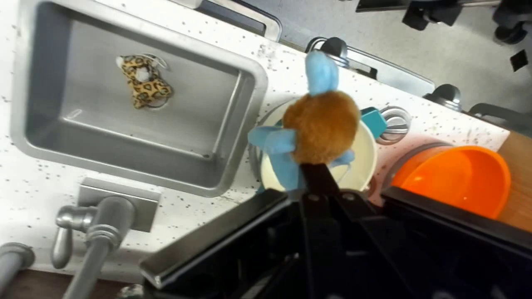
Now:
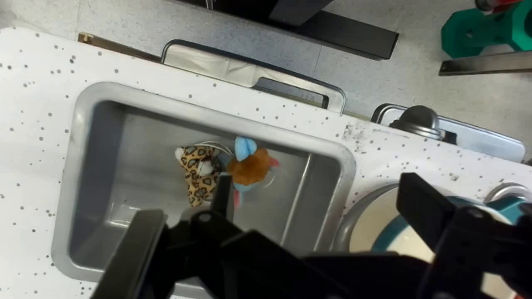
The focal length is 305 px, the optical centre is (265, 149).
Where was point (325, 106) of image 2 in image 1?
[263, 33]
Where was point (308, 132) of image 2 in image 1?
[228, 48]
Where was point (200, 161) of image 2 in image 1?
[137, 68]
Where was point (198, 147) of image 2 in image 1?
[136, 56]
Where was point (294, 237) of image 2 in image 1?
[222, 142]
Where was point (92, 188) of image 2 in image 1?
[43, 83]
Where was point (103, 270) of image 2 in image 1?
[58, 152]
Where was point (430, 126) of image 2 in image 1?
[339, 55]
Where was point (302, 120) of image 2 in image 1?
[223, 36]
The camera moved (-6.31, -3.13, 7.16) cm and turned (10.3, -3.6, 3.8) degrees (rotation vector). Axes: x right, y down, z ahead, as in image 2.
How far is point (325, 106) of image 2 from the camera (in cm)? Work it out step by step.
Match in image 1: (263, 33)
Lens distortion: small
With the camera's turn undone = (263, 33) rotated by (-10.3, 3.6, -3.8) degrees = (276, 92)
Parallax in x = 276 - 325 = -49 px
Pixels from centre = 276 - 265 = 11 px
Depth = (focal length * move right - pixels from centre * move ahead) / parallax = (305 * (-6.31) - 11 * 7.16) / (-49) = (-1924.55 - 78.76) / (-49) = -2003.31 / (-49) = 40.9 cm
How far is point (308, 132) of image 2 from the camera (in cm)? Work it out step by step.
Match in image 1: (228, 48)
Lens distortion: small
With the camera's turn undone = (228, 48) rotated by (-10.3, 3.6, -3.8) degrees = (244, 108)
Parallax in x = 244 - 308 = -64 px
Pixels from centre = 244 - 265 = -21 px
Depth = (focal length * move right - pixels from centre * move ahead) / parallax = (305 * (-6.31) - (-21) * 7.16) / (-64) = (-1924.55 - (-150.36)) / (-64) = -1774.19 / (-64) = 27.7 cm
